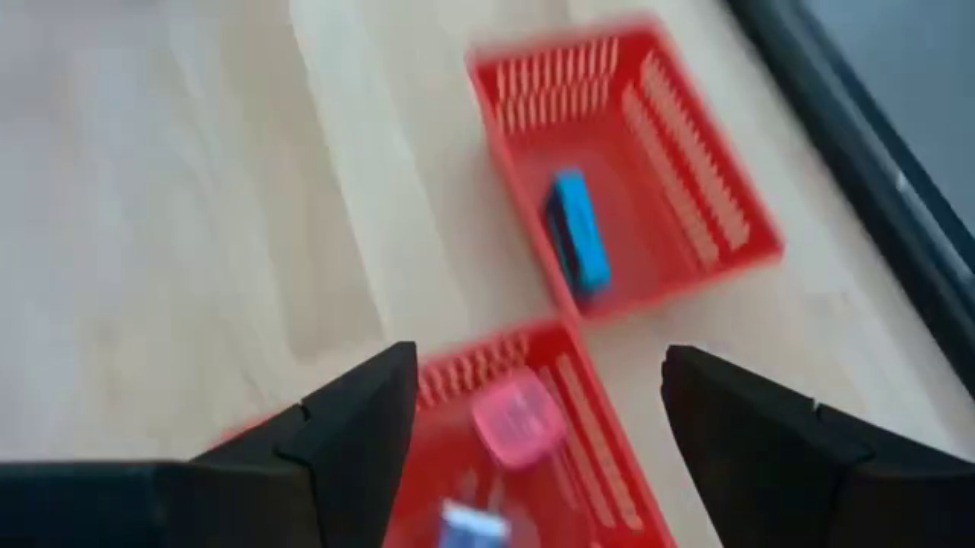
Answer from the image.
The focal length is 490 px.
Is the pink charger thinner than 24mm in width? -> no
If the pink charger is the reference, is the red basket seen at (590, 104) closer to the camera or farther away? -> farther
Ignoring left and right, is the red basket seen at (590, 104) up or down from the pink charger in the picture? -> up
